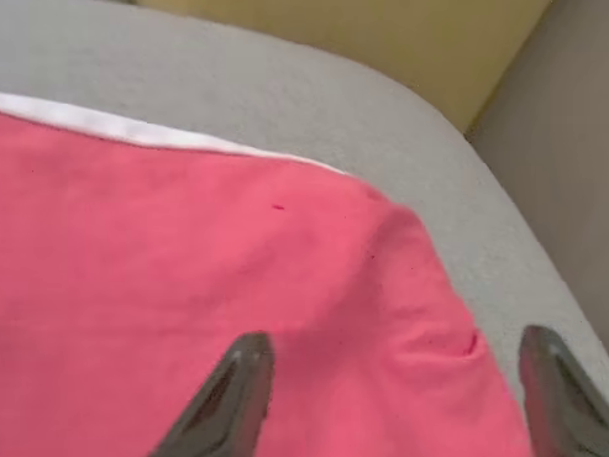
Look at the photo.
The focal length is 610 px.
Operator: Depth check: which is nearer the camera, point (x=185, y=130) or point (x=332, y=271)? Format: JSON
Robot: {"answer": "point (x=332, y=271)"}
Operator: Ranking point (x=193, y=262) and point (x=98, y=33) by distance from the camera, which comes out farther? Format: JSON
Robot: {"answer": "point (x=98, y=33)"}
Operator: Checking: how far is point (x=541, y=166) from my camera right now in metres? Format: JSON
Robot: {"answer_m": 0.584}
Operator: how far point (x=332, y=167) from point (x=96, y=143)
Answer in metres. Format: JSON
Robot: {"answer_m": 0.104}
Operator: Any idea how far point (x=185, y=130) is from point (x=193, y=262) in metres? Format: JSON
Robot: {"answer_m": 0.078}
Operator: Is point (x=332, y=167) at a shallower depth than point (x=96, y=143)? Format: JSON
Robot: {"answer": false}
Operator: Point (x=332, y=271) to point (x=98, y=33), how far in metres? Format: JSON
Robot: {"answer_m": 0.170}
